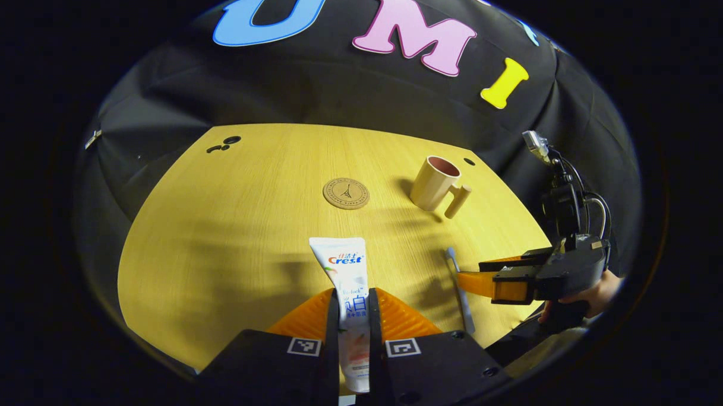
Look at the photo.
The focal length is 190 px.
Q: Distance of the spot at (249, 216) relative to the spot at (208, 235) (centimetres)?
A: 8.5 centimeters
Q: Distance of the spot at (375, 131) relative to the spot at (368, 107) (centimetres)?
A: 11.0 centimeters
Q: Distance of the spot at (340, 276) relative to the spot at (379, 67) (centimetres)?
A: 57.7 centimeters
